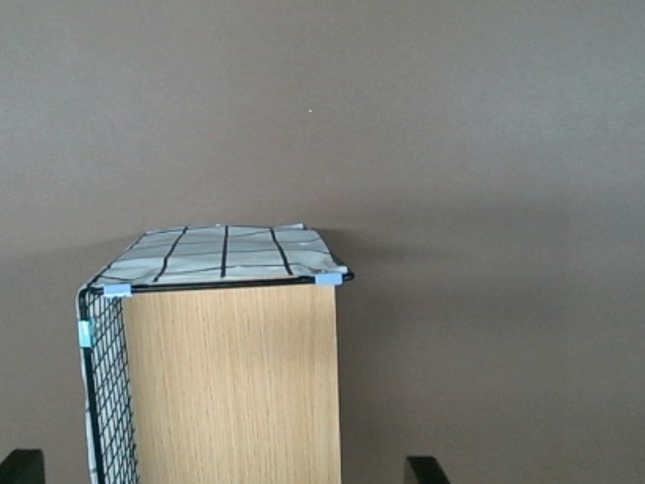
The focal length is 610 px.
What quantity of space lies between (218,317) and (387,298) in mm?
235

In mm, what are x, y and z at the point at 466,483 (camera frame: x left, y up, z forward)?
(-142, -241, 617)

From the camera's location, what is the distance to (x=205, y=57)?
0.532 metres

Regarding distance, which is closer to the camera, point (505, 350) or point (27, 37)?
point (27, 37)

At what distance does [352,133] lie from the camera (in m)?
0.557

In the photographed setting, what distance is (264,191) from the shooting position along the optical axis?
21.87 inches

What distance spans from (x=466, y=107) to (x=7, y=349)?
0.474 m

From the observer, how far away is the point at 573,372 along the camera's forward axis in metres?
0.608

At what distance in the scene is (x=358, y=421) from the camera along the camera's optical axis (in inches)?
23.30

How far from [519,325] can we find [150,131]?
15.21 inches

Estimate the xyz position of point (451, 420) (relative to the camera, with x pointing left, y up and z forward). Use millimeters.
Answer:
(-124, -173, 601)

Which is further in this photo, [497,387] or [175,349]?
[497,387]

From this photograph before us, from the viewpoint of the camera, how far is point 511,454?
2.008 ft

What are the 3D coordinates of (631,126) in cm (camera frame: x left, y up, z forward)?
(-27.9, 10.4, 58.7)

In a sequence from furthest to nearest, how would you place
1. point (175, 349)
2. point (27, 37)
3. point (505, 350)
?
point (505, 350) → point (27, 37) → point (175, 349)

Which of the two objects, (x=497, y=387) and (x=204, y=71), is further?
(x=497, y=387)

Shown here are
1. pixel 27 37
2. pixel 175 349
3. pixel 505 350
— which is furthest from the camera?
pixel 505 350

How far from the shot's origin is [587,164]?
1.920ft

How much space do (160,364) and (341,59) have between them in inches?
12.34

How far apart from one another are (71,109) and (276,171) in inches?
7.42

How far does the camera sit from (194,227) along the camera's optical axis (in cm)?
54.2

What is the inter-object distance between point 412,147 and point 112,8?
289mm

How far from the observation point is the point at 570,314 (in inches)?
23.63
